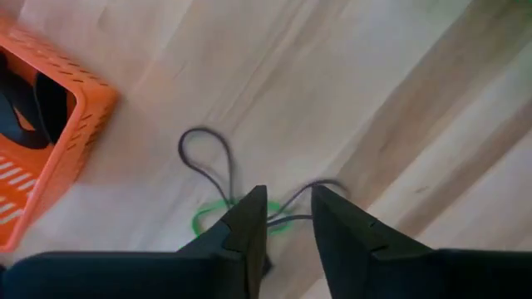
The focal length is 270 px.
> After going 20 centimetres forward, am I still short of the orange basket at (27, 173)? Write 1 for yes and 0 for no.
0
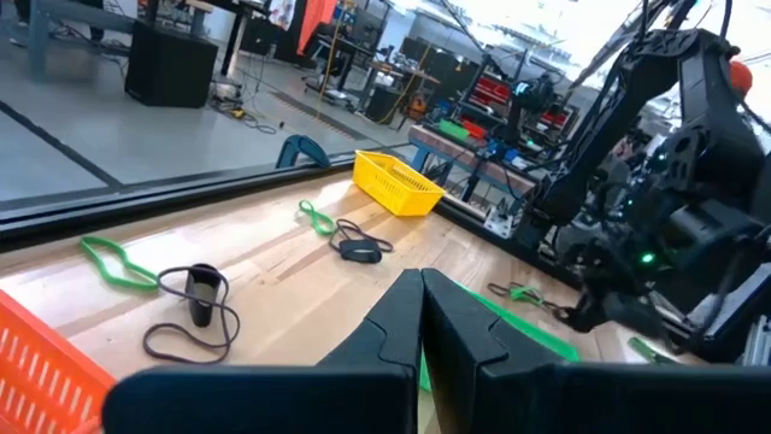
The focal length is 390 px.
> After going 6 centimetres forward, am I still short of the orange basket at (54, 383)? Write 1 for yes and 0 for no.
0
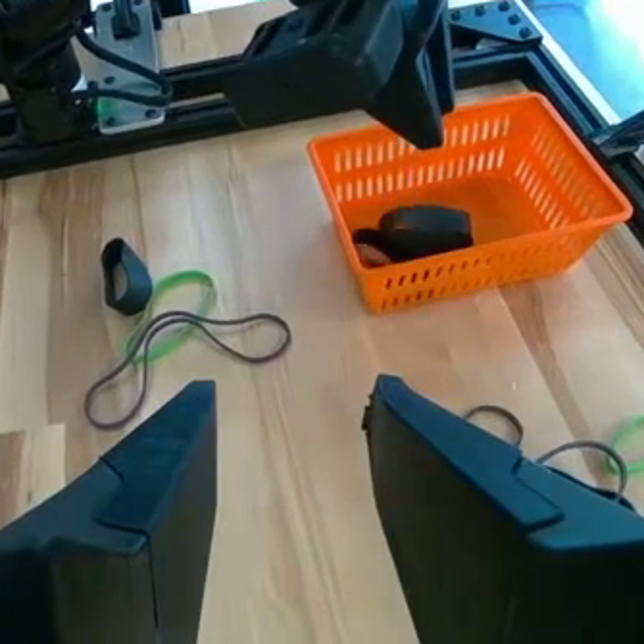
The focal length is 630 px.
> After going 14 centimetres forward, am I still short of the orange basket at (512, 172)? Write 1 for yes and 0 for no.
1
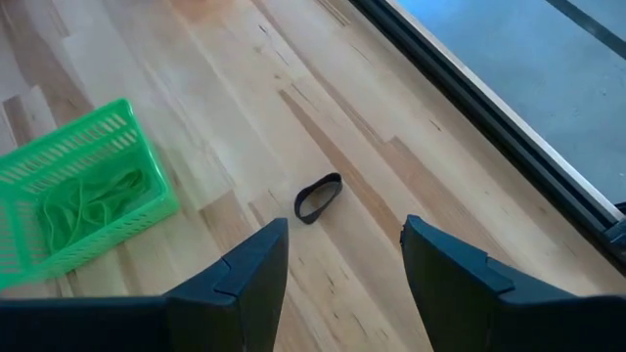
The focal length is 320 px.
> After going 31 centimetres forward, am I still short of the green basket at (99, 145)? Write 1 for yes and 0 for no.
0
